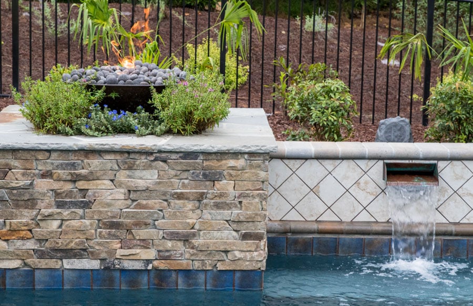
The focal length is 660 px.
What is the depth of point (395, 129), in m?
5.859
